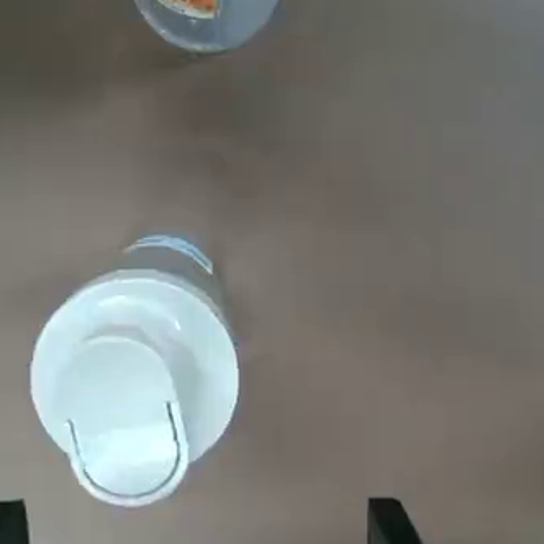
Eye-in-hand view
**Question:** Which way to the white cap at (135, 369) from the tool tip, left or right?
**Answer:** left

